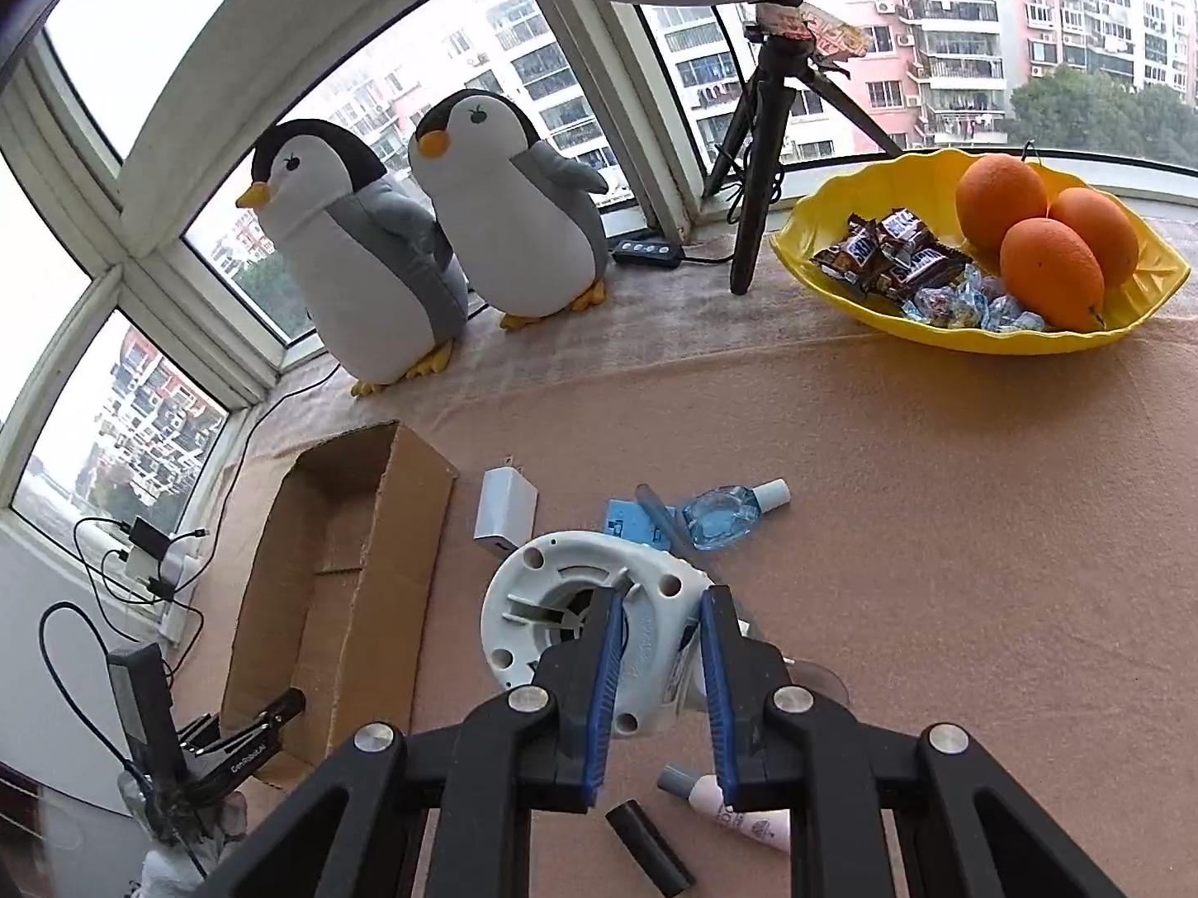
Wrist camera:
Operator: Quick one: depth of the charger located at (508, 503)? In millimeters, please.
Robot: The distance between the lens and the charger located at (508, 503) is 291 mm.
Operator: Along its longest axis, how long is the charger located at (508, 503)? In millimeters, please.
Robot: The estimated length of the charger located at (508, 503) is 52 mm.
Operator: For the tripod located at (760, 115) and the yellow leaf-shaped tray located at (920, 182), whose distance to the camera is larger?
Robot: Of the tripod located at (760, 115) and the yellow leaf-shaped tray located at (920, 182), the one with the larger depth is the yellow leaf-shaped tray.
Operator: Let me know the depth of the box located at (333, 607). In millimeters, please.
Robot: In camera coordinates, the box located at (333, 607) has a depth of 340 mm.
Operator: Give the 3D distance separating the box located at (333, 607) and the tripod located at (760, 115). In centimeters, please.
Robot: Measured point to point, the box located at (333, 607) and the tripod located at (760, 115) are 48.1 cm apart.
